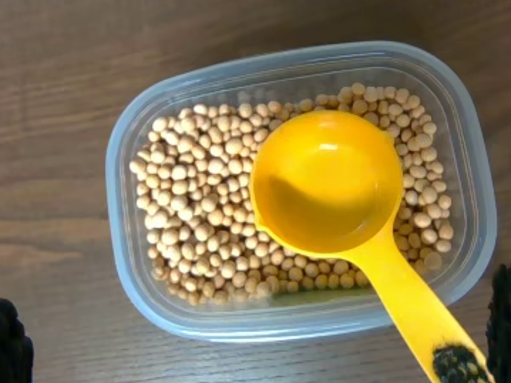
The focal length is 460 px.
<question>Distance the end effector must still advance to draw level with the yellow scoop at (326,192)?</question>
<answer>118 mm</answer>
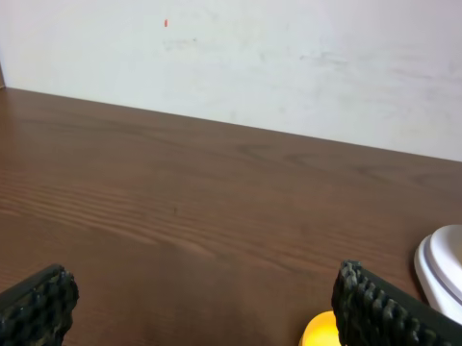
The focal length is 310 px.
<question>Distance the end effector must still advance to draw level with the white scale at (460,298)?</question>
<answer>123 mm</answer>
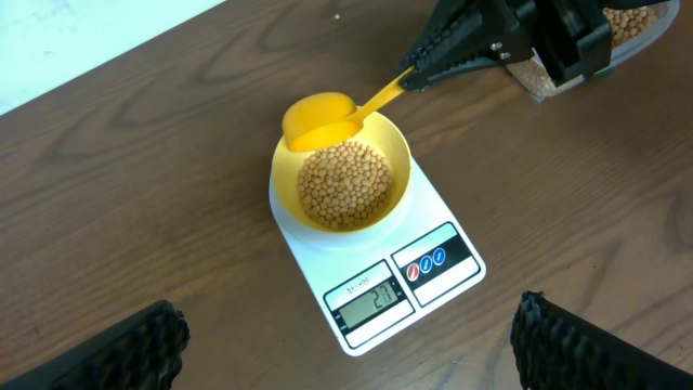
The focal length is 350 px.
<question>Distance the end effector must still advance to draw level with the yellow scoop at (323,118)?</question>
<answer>188 mm</answer>
